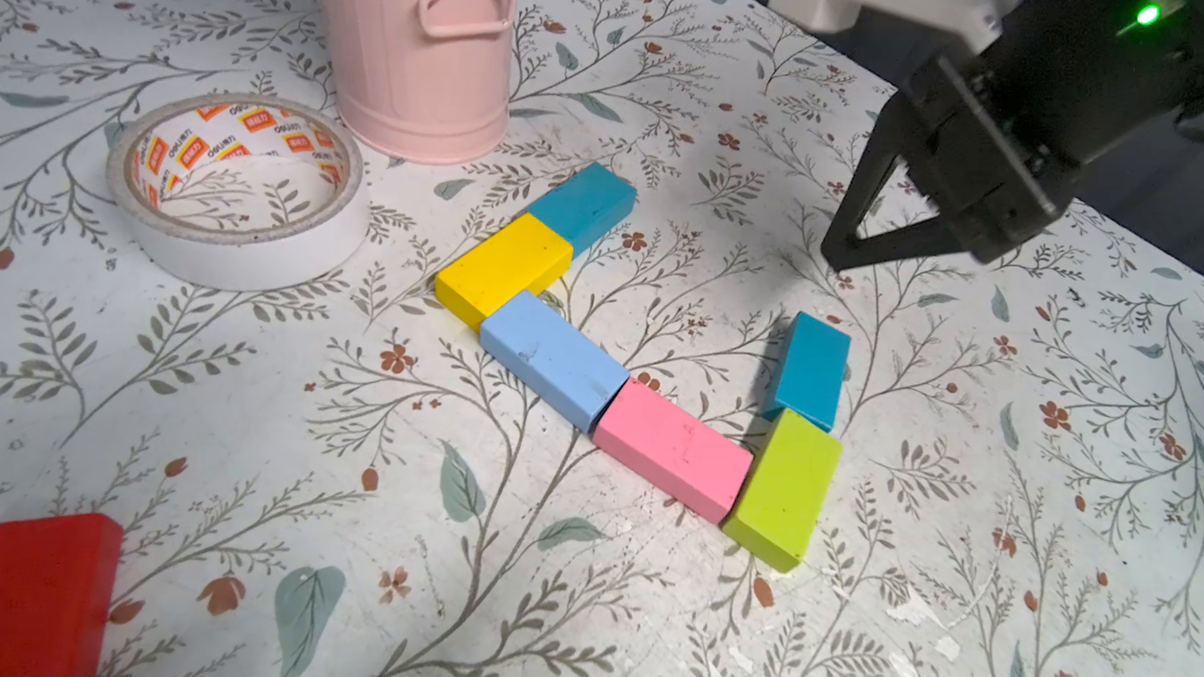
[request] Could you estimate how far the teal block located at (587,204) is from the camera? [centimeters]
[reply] Approximately 28.8 centimeters
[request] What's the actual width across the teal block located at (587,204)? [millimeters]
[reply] Approximately 33 millimeters
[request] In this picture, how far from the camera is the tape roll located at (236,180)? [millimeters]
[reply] Approximately 258 millimeters
